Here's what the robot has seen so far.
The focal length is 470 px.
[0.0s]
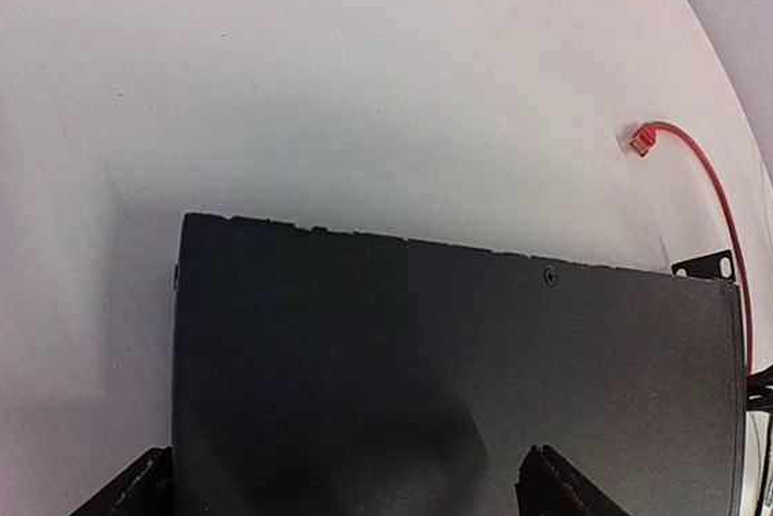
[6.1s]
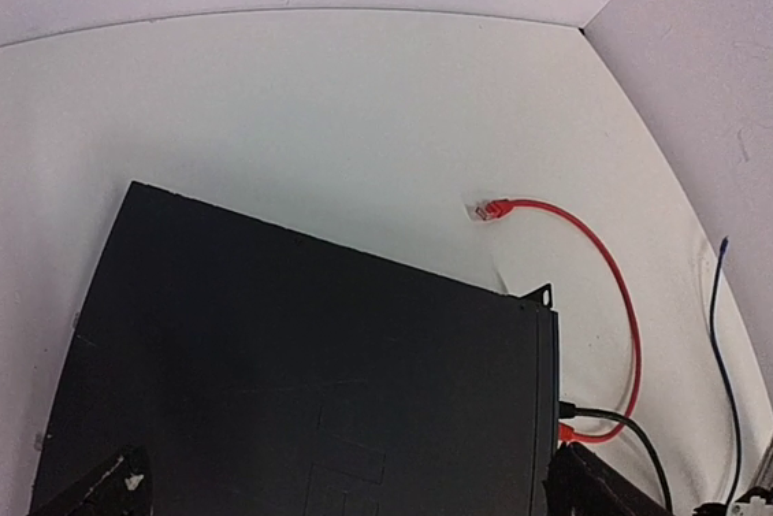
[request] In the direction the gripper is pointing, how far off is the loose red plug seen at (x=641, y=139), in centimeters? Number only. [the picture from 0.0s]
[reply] 19.2
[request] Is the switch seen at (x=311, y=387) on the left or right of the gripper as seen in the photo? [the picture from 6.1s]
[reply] left
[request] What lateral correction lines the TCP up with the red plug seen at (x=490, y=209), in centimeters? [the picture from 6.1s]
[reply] right 11.4
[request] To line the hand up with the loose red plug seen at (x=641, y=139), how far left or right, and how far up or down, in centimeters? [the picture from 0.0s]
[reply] right 18.2 and up 3.8
